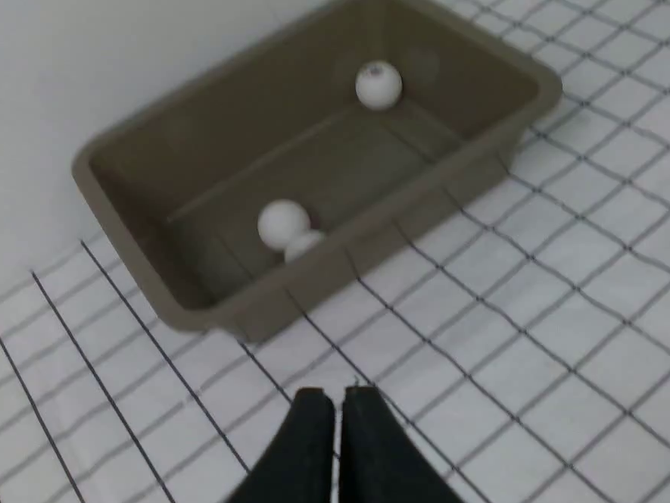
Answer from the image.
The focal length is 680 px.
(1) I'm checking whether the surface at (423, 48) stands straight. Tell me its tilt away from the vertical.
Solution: Approximately 9 degrees
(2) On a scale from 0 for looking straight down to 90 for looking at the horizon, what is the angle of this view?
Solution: Approximately 41 degrees
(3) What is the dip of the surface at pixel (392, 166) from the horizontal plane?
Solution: Approximately 1 degree
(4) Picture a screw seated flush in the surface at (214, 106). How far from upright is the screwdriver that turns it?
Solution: Approximately 84 degrees
